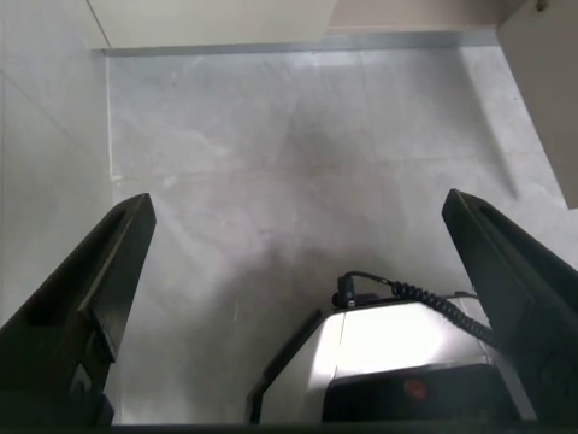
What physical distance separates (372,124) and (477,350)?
50.2 cm

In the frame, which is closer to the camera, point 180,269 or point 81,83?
point 81,83

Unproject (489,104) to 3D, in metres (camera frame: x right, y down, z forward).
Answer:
(0.464, -0.261, 0.930)

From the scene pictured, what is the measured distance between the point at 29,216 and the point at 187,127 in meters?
0.40

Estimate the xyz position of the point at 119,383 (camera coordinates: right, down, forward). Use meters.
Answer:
(-0.307, 0.303, 0.696)

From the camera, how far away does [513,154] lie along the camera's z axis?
0.92 m

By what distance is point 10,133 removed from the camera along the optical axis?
0.41 metres

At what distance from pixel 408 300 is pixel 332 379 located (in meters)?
0.15

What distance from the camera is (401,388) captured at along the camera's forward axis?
0.54 meters

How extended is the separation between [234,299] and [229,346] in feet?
0.29

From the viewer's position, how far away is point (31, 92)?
18.02 inches

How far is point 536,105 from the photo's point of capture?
30.86 inches

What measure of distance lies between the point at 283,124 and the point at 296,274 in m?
0.31

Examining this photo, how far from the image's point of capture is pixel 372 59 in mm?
893

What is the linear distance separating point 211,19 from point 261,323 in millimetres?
549

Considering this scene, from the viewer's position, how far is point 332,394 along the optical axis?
1.750 ft

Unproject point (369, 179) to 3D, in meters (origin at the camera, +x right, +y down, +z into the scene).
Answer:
(0.170, -0.081, 0.847)

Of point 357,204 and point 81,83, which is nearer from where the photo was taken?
point 81,83

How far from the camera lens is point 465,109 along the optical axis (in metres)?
0.92

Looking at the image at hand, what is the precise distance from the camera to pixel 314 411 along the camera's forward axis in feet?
1.73
